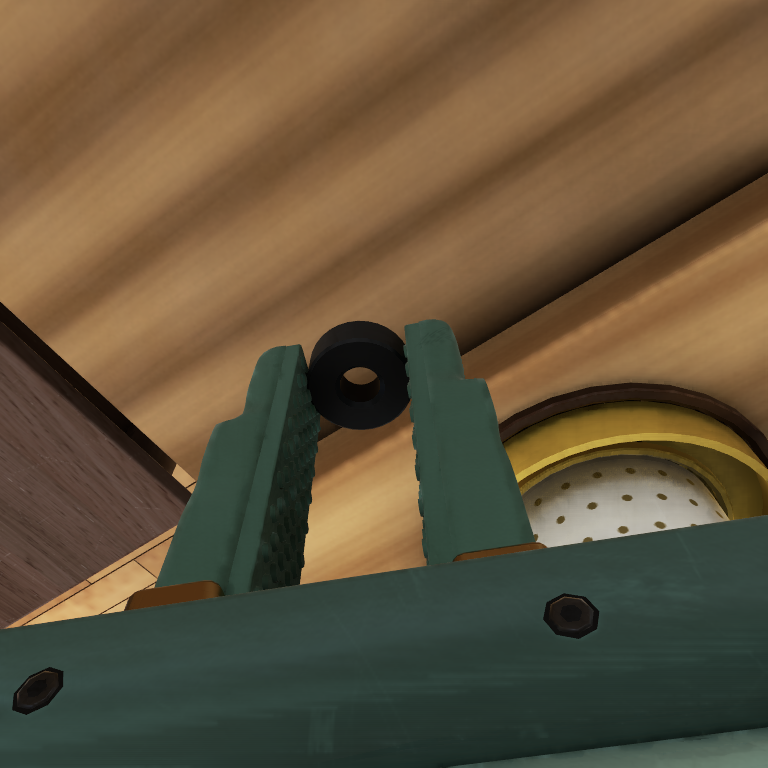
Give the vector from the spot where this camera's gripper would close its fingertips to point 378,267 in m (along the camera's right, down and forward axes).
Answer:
(0.003, -0.041, 0.092)

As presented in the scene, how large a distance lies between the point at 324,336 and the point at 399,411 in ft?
0.080

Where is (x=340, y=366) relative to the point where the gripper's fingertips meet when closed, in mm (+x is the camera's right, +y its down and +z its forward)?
(-4, -1, -10)

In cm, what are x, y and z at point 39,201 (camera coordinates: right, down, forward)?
(-12.3, -6.5, 23.0)

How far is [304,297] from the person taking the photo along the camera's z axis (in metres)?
0.250

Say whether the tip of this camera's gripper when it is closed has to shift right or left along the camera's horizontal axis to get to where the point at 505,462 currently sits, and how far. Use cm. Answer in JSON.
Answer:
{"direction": "right", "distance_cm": 2.4}

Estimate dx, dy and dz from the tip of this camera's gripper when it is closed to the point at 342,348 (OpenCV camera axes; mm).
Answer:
(-4, -4, -13)

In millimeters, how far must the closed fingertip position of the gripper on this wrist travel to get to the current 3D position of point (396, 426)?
97

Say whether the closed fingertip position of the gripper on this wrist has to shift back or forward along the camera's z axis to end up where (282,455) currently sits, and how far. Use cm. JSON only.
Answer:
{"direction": "back", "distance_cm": 3.8}

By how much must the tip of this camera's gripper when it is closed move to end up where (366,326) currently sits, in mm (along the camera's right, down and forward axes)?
(2, -10, -8)

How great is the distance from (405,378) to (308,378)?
22mm

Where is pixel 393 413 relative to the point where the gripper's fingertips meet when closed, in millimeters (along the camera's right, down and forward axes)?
(8, 10, -4)

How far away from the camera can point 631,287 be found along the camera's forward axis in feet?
0.724

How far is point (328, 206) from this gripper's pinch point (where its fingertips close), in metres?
0.101

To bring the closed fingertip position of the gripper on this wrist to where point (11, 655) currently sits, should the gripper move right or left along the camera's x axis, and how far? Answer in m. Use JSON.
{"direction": "left", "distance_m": 0.033}

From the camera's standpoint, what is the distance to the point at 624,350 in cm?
22.5

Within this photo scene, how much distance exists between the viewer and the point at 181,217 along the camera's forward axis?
233 millimetres

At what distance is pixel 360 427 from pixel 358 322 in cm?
2.4

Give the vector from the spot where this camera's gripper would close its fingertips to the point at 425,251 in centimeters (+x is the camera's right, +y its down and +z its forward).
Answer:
(2.1, -4.6, 8.9)

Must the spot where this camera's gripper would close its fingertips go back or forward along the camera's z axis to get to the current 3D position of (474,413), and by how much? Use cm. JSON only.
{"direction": "back", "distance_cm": 4.3}
